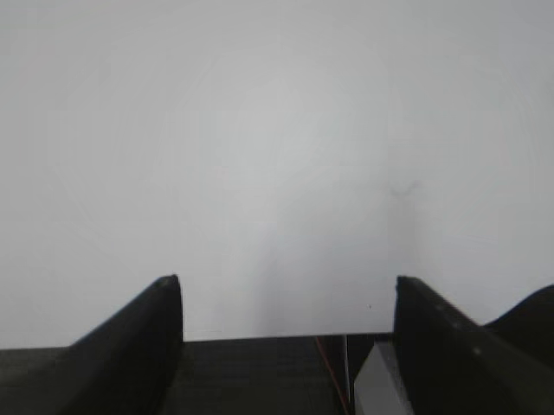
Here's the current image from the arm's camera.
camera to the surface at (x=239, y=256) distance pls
27.4 cm
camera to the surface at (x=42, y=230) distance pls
28.6 cm
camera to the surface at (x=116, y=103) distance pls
29.3 cm
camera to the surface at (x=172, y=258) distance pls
27.9 cm
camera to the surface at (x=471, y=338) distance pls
8.5 cm
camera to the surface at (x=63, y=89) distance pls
29.6 cm
